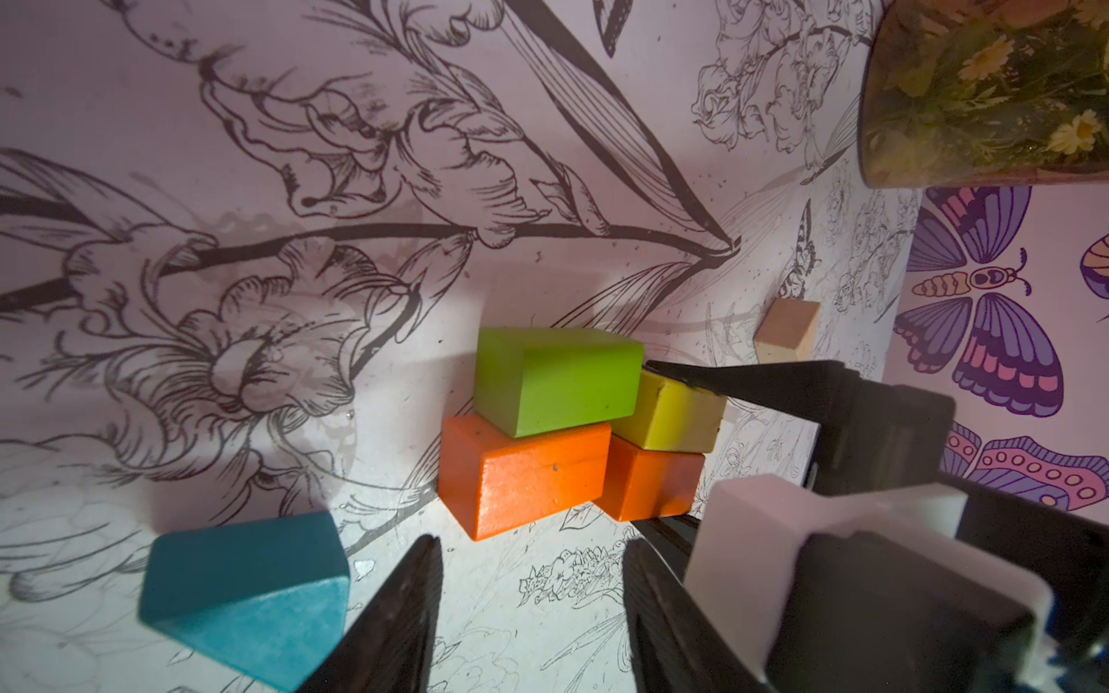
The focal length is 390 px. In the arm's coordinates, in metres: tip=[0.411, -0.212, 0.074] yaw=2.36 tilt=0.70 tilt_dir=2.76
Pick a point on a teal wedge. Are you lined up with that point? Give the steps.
Teal wedge: pixel (246, 593)
Where the gripper would land if lowered vertically: (461, 484)
Offset right in the image ≈ -0.057 m
Offset up in the image ≈ -0.003 m
Image right, in the arm's axes = (cos(yaw), sin(yaw)) = (cos(2.36), sin(2.36)) = (-0.710, 0.704)
Image up, in the arm's axes = (-sin(yaw), cos(yaw)) = (-0.704, -0.710)
Move = offset right × image right + offset up × image up = -0.057 × (-0.710, 0.704) + (-0.003) × (-0.704, -0.710) = (0.043, -0.038) m
Goal = tip + move = (0.411, -0.212) + (0.043, -0.038) = (0.454, -0.250) m
Distance to move = √(0.043² + (-0.038)²) = 0.057 m
Lined up (within 0.02 m)? 0.057 ≥ 0.02, so no
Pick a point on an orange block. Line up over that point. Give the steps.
Orange block: pixel (527, 474)
Where the gripper would land if lowered vertically: (461, 484)
Offset right in the image ≈ 0.021 m
Offset up in the image ≈ 0.000 m
Image right, in the arm's axes = (cos(yaw), sin(yaw)) = (cos(2.36), sin(2.36)) = (-0.710, 0.704)
Image up, in the arm's axes = (-sin(yaw), cos(yaw)) = (-0.704, -0.710)
Move = offset right × image right + offset up × image up = 0.021 × (-0.710, 0.704) + 0.000 × (-0.704, -0.710) = (-0.015, 0.015) m
Goal = tip + move = (0.411, -0.212) + (-0.015, 0.015) = (0.396, -0.197) m
Distance to move = √((-0.015)² + 0.015²) = 0.021 m
Lined up to begin with (within 0.02 m)? 0.021 ≥ 0.02, so no
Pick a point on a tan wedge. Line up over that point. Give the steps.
Tan wedge: pixel (786, 330)
Where the gripper would land if lowered vertically: (461, 484)
Offset right in the image ≈ 0.254 m
Offset up in the image ≈ 0.017 m
Image right, in the arm's axes = (cos(yaw), sin(yaw)) = (cos(2.36), sin(2.36)) = (-0.710, 0.704)
Image up, in the arm's axes = (-sin(yaw), cos(yaw)) = (-0.704, -0.710)
Move = offset right × image right + offset up × image up = 0.254 × (-0.710, 0.704) + 0.017 × (-0.704, -0.710) = (-0.192, 0.167) m
Goal = tip + move = (0.411, -0.212) + (-0.192, 0.167) = (0.219, -0.045) m
Distance to move = √((-0.192)² + 0.167²) = 0.254 m
Lined up to begin with (within 0.02 m)? 0.254 ≥ 0.02, so no
